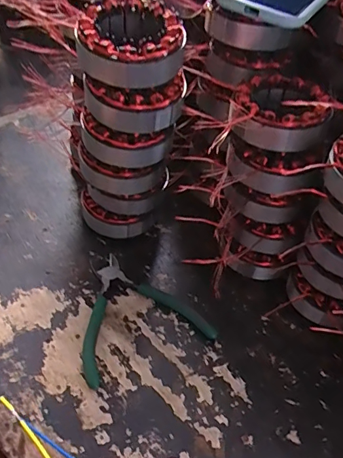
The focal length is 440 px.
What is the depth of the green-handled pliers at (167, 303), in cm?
45.5
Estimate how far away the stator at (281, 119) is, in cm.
38.9
